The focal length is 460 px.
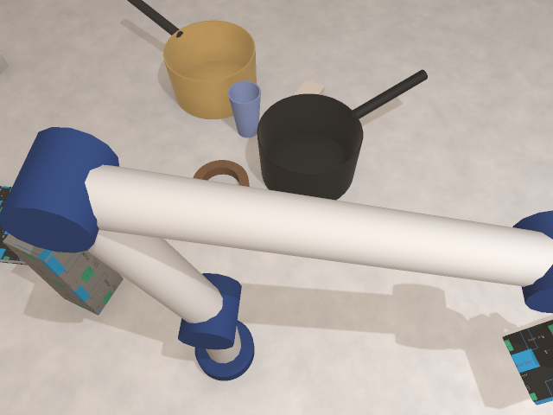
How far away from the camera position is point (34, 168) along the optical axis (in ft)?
1.171

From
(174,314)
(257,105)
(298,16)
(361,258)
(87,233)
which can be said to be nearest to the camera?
(87,233)

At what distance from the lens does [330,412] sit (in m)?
0.719

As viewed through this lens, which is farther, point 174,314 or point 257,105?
point 257,105

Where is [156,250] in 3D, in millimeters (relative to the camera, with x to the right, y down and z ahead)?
(-119, 42, 460)

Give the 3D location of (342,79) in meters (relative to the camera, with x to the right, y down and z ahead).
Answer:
(0.159, -0.308, 1.116)

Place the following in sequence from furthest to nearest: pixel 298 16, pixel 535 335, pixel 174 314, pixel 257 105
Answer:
pixel 298 16, pixel 257 105, pixel 174 314, pixel 535 335

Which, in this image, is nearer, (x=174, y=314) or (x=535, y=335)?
(x=535, y=335)

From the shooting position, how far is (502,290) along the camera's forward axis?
0.822m

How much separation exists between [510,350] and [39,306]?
0.761 m

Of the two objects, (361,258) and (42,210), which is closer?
(42,210)

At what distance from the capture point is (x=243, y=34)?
1.052 meters

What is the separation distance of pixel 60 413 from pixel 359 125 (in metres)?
0.708

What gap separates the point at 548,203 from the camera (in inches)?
36.13

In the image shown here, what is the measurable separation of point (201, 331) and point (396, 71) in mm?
834

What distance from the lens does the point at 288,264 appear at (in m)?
0.856

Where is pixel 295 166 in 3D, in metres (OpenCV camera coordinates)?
(0.039, -0.086, 0.972)

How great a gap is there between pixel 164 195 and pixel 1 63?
1019 millimetres

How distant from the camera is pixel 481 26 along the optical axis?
121.4 centimetres

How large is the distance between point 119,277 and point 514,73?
1.006 meters

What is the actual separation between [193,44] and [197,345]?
749 mm

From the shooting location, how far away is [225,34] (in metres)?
1.082

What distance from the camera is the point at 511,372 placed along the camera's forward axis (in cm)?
74.7
